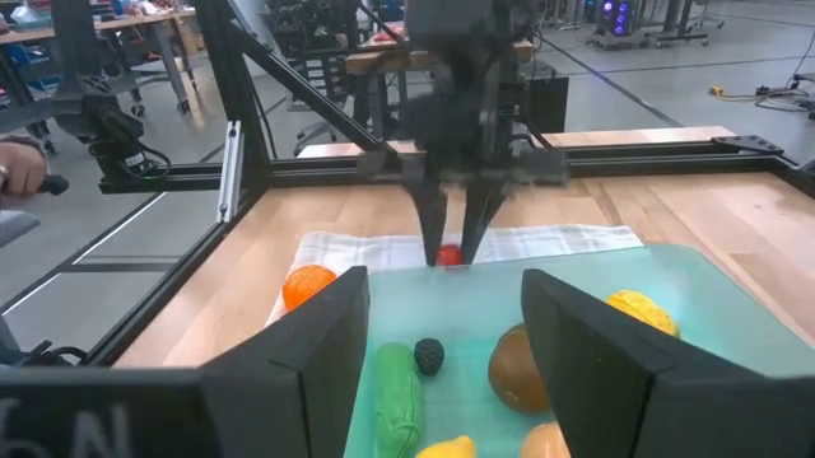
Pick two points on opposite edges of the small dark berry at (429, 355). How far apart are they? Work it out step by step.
Actual size ≈ 2.6 cm
Opposite edges: (429, 339), (429, 375)
Size in the image = 375 − 339 = 36 px
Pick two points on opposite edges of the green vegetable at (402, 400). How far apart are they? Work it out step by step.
Actual size ≈ 2.9 cm
Opposite edges: (376, 401), (421, 400)
Size in the image = √((421 − 376)² + (401 − 400)²) = 45 px
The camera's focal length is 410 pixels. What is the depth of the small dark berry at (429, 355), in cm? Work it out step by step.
Depth = focal length × actual size ÷ size in the image = 410 × 2.6 ÷ 36 = 29.6 cm
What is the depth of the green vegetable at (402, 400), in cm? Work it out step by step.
Depth = focal length × actual size ÷ size in the image = 410 × 2.9 ÷ 45 = 26.4 cm
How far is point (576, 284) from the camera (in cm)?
32.1
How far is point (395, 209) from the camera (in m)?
0.55
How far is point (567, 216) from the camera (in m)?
0.50
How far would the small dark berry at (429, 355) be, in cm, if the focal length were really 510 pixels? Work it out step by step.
Depth = focal length × actual size ÷ size in the image = 510 × 2.6 ÷ 36 = 36.8 cm
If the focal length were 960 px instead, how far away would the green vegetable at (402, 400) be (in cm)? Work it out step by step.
Depth = focal length × actual size ÷ size in the image = 960 × 2.9 ÷ 45 = 61.9 cm
